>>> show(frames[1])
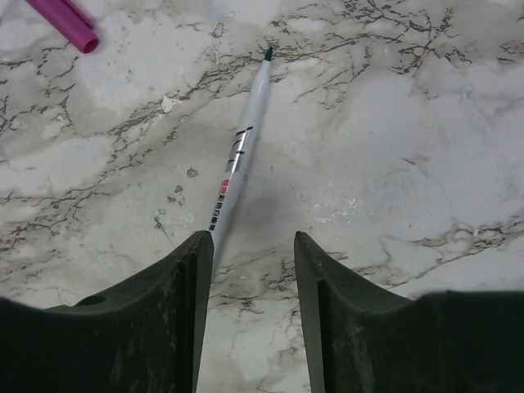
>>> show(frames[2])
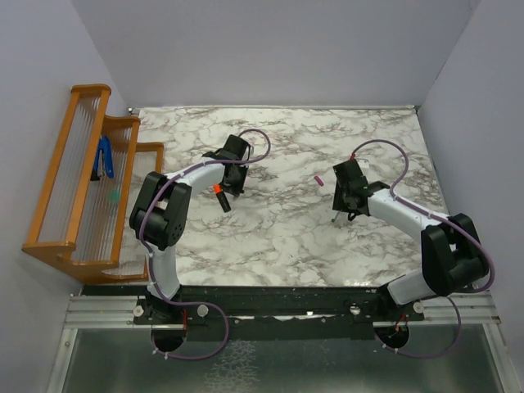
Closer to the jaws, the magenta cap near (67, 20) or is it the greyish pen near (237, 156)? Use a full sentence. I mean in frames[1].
Given the magenta cap near (67, 20) and the greyish pen near (237, 156), the closer one to the gripper is the greyish pen.
